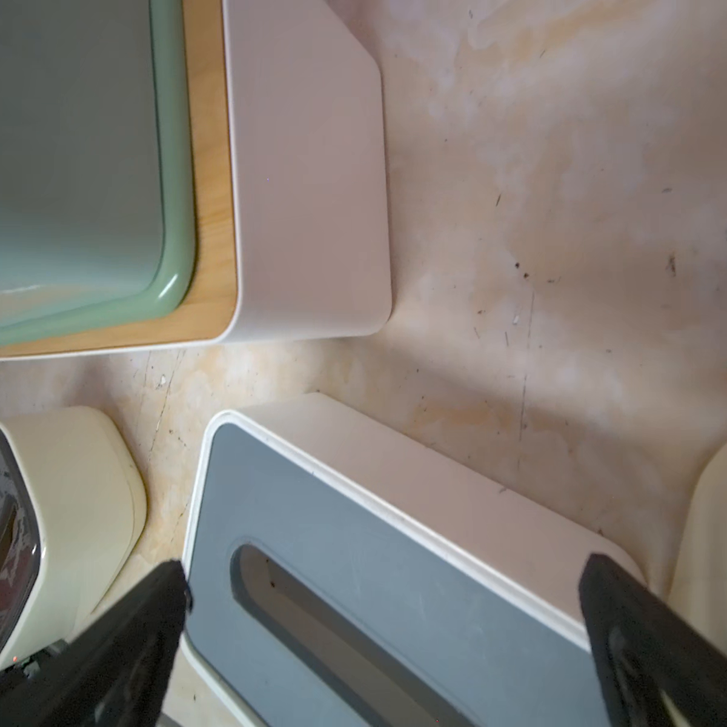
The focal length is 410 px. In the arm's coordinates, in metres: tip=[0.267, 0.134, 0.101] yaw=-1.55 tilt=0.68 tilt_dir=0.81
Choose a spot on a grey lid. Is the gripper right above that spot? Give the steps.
Grey lid: pixel (356, 567)
Going straight down, the gripper lands at: (453, 515)
Gap right in the image ≈ -0.033 m
Gap up in the image ≈ -0.021 m
Image right, in the arm's axes = (cos(yaw), sin(yaw)) = (cos(-1.55), sin(-1.55)) = (0.021, -1.000)
Image up, in the arm's axes = (-sin(yaw), cos(yaw)) = (1.000, 0.021)
Move = gap right × image right + gap up × image up = -0.033 × (0.021, -1.000) + (-0.021) × (1.000, 0.021) = (-0.022, 0.033) m
New position = tip + move = (0.267, 0.134) + (-0.022, 0.033) = (0.245, 0.167) m
Distance to move = √((-0.022)² + 0.033²) = 0.040 m
Lined up (within 0.02 m)? 0.040 ≥ 0.02, so no
